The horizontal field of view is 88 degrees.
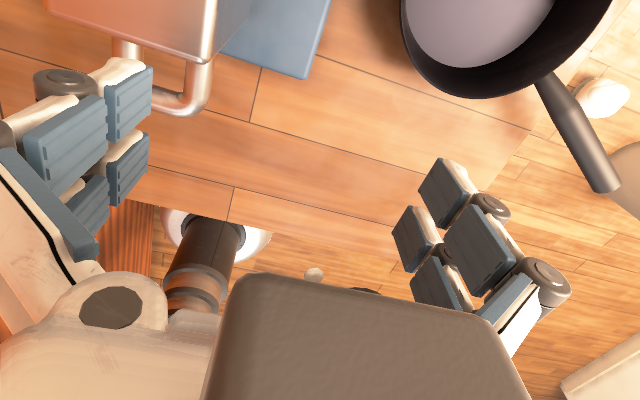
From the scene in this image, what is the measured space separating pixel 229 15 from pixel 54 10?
73 millimetres

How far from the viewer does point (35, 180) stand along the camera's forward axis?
63mm

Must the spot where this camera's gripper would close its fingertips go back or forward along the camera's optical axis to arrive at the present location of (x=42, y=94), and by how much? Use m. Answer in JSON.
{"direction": "back", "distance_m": 0.059}

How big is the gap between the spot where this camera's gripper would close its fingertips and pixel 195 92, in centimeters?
9.4

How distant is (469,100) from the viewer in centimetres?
31.8

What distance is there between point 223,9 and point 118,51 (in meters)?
0.07

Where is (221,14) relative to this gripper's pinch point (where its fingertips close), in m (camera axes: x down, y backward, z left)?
(-0.068, -0.002, 0.032)

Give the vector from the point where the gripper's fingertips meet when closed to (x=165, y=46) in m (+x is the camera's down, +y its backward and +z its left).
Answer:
(-0.051, 0.003, 0.055)

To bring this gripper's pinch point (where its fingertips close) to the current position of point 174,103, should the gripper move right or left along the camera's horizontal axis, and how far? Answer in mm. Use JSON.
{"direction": "left", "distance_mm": 77}

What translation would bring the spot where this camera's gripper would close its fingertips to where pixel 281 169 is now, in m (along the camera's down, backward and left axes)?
(-0.017, -0.210, 0.029)

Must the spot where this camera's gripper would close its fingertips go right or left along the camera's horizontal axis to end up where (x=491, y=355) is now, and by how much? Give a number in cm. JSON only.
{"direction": "right", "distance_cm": 3.0}

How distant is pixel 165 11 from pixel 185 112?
0.250 ft

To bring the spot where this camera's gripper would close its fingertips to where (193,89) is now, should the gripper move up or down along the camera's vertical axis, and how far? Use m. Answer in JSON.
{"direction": "up", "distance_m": 0.050}

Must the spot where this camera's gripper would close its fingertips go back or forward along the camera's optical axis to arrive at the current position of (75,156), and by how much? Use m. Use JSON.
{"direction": "back", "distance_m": 0.062}

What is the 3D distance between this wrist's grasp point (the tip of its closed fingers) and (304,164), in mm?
208

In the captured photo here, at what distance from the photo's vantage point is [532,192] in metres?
1.48

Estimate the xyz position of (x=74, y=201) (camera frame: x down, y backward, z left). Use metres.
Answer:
(0.000, -0.098, 0.072)

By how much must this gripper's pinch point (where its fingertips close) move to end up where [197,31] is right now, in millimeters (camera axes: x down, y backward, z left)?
(-55, 7, 40)

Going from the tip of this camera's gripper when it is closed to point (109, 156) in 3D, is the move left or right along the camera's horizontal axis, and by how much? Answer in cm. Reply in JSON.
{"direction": "left", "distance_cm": 6.2}

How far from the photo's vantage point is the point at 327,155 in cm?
35.0
